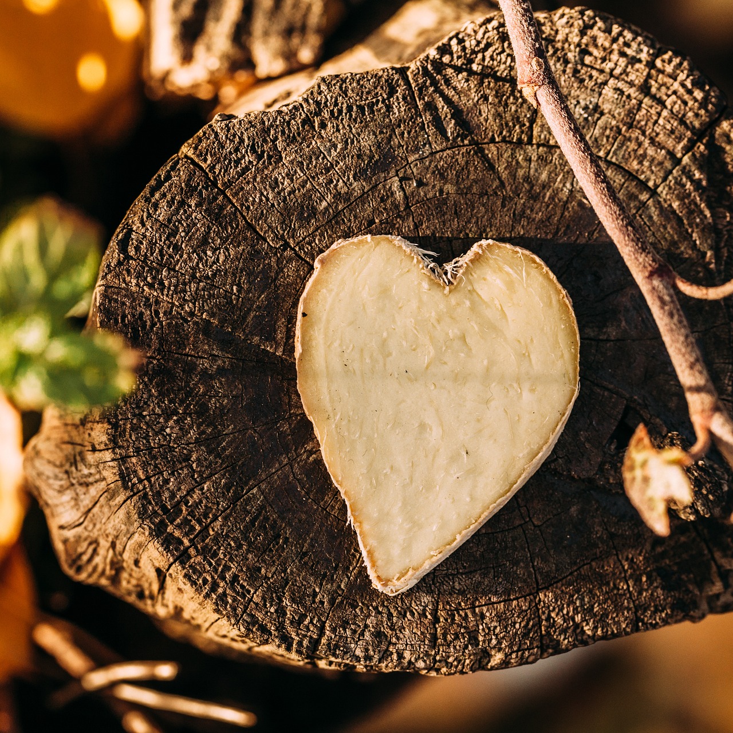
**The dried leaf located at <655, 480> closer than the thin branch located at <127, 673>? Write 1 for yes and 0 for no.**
1

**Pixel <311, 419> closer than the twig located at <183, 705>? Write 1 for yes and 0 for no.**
1

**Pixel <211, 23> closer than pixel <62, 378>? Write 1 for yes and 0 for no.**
0

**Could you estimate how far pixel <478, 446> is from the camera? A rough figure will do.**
0.12m

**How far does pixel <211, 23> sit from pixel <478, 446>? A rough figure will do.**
0.07m

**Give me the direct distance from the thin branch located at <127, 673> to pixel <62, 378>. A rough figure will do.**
0.07m

